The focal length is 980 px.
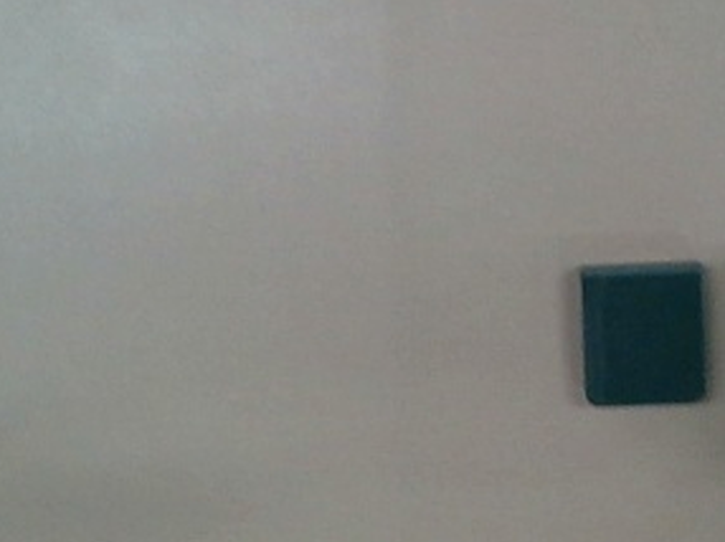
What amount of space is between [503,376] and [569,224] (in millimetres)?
102

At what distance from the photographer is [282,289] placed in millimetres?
623

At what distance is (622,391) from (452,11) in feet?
0.823

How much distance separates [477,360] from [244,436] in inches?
6.19

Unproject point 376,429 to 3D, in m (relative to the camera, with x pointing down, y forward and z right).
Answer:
(0.098, 0.622, 0.010)

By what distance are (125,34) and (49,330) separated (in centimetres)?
19.6

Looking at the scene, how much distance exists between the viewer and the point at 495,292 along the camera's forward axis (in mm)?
596

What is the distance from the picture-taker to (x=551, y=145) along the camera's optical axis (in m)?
0.578

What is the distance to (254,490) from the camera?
643 mm

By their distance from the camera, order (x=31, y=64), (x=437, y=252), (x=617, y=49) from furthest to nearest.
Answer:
1. (x=31, y=64)
2. (x=437, y=252)
3. (x=617, y=49)

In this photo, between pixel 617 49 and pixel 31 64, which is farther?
pixel 31 64

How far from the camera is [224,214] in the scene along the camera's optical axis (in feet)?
2.050

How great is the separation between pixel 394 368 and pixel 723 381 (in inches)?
7.91

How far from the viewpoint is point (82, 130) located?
2.090 feet

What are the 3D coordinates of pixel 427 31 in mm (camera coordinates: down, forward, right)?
(-145, 585, 39)

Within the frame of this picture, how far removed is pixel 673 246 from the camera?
571mm

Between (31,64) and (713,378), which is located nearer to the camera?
(713,378)

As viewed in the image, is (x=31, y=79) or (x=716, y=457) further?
(x=31, y=79)

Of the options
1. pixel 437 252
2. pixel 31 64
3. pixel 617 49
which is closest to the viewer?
pixel 617 49

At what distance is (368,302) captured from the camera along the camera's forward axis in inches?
24.13

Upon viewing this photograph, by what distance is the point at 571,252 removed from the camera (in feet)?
1.915

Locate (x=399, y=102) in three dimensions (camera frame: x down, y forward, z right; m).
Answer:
(-0.103, 0.594, 0.023)

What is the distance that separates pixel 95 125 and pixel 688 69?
36.8 centimetres
